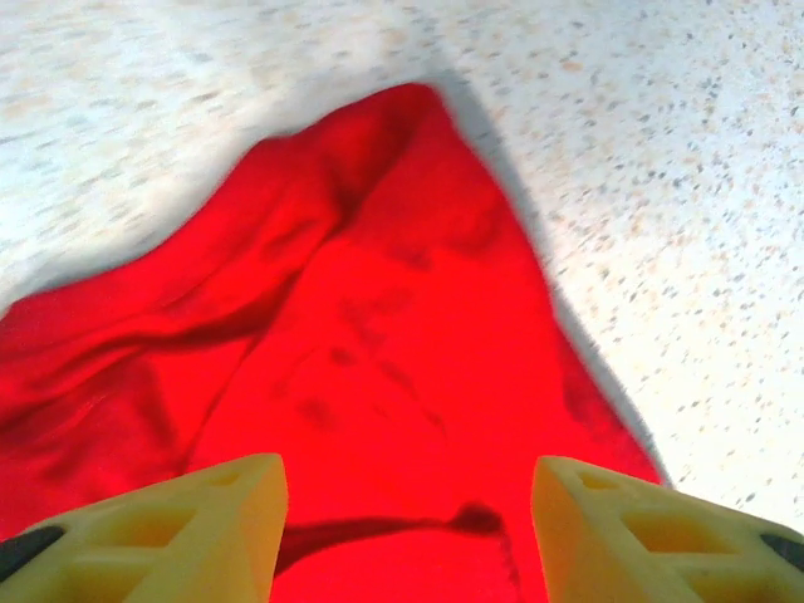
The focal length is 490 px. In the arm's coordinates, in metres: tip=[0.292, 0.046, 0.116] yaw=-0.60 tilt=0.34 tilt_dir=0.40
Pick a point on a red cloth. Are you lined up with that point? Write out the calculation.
Red cloth: pixel (344, 317)
Spot straight below the gripper: (362, 343)
Error right in the image ≈ -0.006 m
Error up in the image ≈ 0.010 m
Image right, in the arm's axes = (cos(yaw), sin(yaw)) = (cos(-0.60), sin(-0.60)) = (0.825, -0.565)
Image up, in the arm's axes = (-sin(yaw), cos(yaw)) = (0.565, 0.825)
Move = error right * image right + error up * image up = -0.006 * (0.825, -0.565) + 0.010 * (0.565, 0.825) = (0.001, 0.012) m
New position = tip + move = (0.292, 0.046) + (0.001, 0.012) = (0.293, 0.058) m
Length of the move = sqrt(0.001^2 + 0.012^2) = 0.012 m
Lined up (within 0.02 m)? 0.012 < 0.02, so yes
